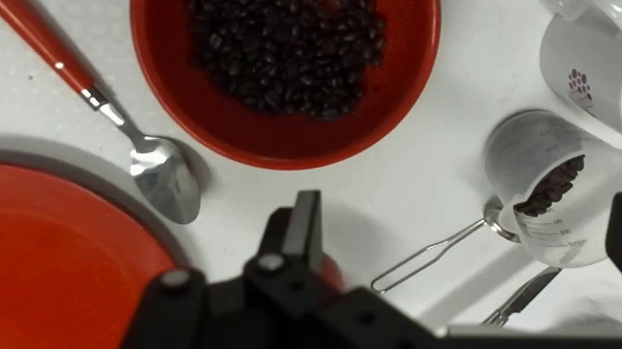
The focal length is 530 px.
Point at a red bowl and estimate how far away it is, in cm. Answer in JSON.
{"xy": [287, 141], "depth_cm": 32.7}
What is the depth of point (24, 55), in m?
0.324
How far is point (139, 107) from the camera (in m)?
0.348
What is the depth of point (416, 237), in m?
0.412
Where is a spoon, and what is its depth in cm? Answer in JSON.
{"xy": [158, 170], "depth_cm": 35.6}
